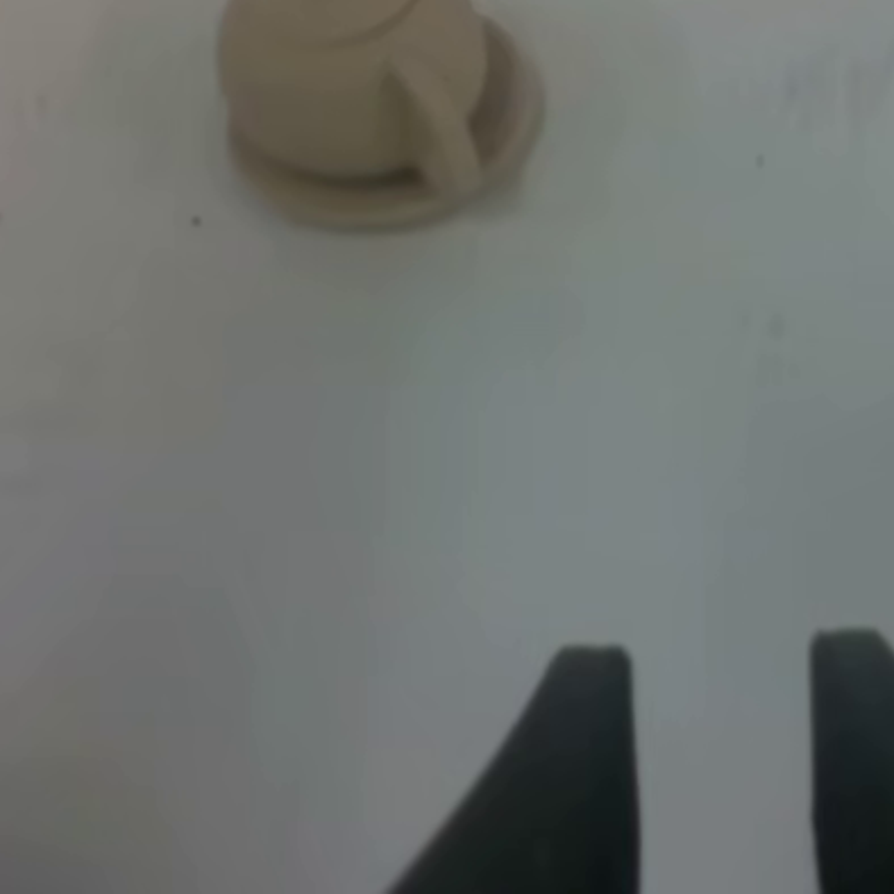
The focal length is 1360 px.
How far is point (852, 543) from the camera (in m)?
0.370
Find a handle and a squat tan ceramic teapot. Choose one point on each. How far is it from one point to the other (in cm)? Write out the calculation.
Handle: pixel (443, 146), depth: about 44.2 cm
Squat tan ceramic teapot: pixel (382, 100), depth: about 42.8 cm
Gap in the image plane: about 2.1 cm
Depth gap = 44.2 - 42.8 = 1.4 cm
Total distance = sqrt(gap in the image plane^2 + depth gap^2) = sqrt(2.1^2 + 1.4^2) = 2.5 cm
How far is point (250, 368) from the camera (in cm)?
43.8
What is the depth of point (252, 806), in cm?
34.6
